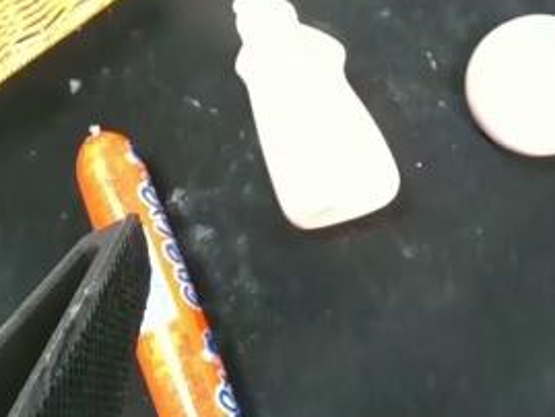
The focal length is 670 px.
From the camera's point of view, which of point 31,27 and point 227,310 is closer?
point 227,310

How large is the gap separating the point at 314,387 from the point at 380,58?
171 millimetres

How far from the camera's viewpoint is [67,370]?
89 millimetres

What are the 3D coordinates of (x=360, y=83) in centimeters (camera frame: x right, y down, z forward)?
(4.2, -6.2, 33.8)

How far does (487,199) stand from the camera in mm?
317

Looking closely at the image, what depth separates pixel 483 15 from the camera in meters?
0.361

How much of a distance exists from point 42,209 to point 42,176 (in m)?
0.016

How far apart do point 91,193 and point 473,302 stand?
0.567 ft

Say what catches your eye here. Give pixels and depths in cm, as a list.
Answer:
- orange sausage (166, 345): 25.6 cm
- pale round bun (537, 83): 31.1 cm
- pink bottle (310, 141): 29.4 cm

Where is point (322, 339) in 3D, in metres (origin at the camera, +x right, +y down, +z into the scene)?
(0.020, 0.057, 0.284)

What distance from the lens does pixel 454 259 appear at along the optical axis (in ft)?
0.996

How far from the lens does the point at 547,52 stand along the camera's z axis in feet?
1.024

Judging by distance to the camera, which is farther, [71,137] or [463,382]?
[71,137]

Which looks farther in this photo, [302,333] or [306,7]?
[306,7]

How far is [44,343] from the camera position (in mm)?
93

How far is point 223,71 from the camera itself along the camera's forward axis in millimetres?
335

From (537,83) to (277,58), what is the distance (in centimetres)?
12.3

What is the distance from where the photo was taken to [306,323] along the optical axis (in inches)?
11.30
